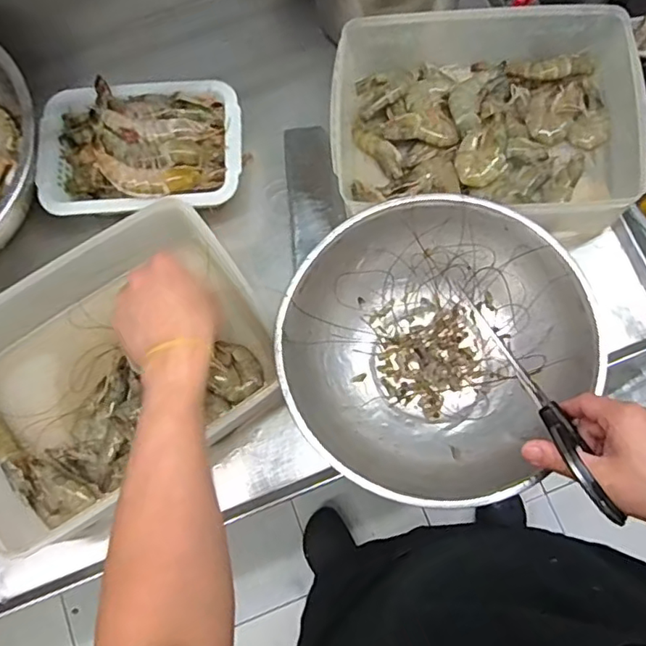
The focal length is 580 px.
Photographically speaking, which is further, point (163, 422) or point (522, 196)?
point (522, 196)

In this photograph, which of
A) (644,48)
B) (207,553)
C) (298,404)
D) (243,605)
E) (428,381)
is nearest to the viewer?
(207,553)

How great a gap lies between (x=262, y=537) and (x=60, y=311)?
0.859m

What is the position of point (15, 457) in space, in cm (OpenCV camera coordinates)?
(-34.1, 15.2, 67.3)

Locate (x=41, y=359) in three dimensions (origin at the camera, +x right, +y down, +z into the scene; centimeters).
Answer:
(-33.6, 4.6, 72.6)

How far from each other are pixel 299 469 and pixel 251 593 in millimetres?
822

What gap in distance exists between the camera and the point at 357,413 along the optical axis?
63.0 cm

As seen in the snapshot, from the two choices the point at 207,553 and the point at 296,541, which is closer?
the point at 207,553

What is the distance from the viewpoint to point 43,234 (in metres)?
0.784

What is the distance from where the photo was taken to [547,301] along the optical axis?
0.604 m

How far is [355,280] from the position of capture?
2.176 ft

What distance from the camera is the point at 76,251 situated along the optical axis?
0.706 meters

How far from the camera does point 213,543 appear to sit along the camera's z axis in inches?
16.79

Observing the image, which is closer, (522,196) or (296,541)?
(522,196)

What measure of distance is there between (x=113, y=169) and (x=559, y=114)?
1.740ft

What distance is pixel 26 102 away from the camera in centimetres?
66.0

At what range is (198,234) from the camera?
678mm

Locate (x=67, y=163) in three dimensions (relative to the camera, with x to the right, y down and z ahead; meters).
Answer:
(-0.303, -0.190, 0.730)

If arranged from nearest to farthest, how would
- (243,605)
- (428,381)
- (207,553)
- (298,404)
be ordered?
(207,553) → (298,404) → (428,381) → (243,605)

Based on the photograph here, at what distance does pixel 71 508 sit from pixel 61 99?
0.479 metres

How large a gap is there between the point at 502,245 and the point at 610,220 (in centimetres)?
16.6

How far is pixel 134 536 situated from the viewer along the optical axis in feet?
1.342

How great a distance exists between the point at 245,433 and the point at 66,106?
451 mm
